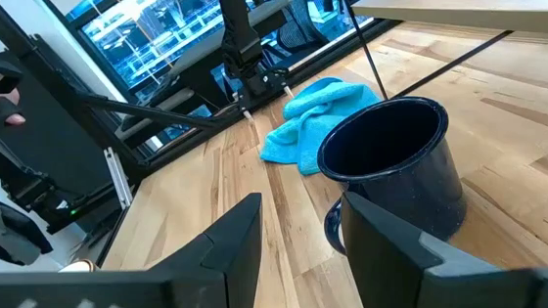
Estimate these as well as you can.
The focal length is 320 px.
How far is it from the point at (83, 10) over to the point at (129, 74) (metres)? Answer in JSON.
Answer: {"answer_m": 0.79}
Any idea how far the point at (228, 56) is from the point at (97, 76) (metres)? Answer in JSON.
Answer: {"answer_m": 3.47}
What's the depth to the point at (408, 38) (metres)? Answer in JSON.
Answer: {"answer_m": 0.62}
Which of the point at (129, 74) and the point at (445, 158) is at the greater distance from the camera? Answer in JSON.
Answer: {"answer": "point at (129, 74)"}
